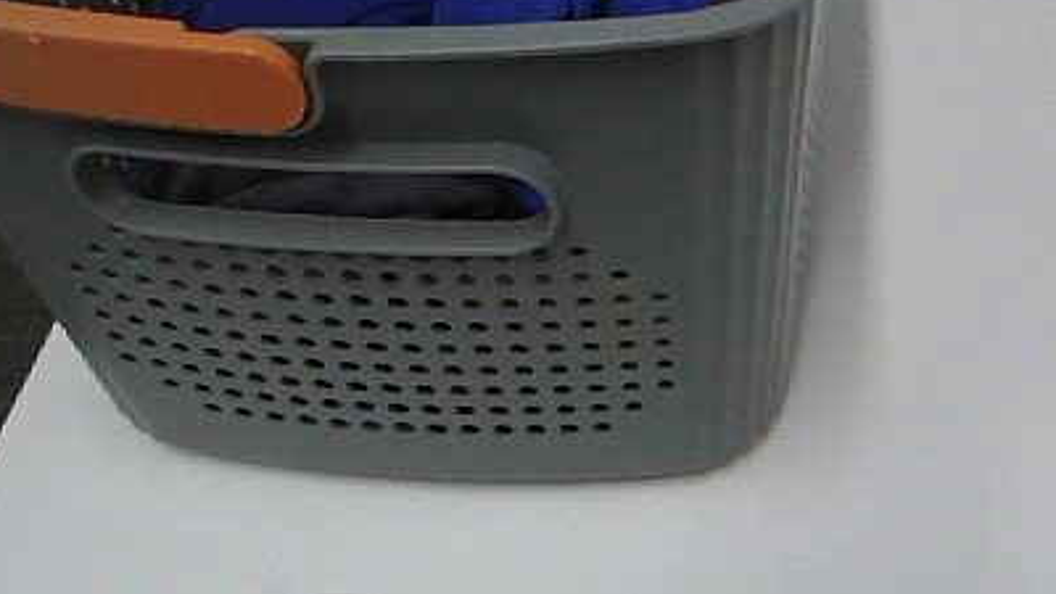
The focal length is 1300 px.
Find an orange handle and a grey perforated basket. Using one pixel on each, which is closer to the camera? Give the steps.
Orange handle: at (96, 62), depth: about 28.4 cm
Grey perforated basket: at (450, 302), depth: about 35.2 cm
Comparison: 28.4 < 35.2
Answer: orange handle
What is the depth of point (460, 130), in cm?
30.3
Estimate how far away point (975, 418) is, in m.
0.450
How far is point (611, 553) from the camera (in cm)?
41.7
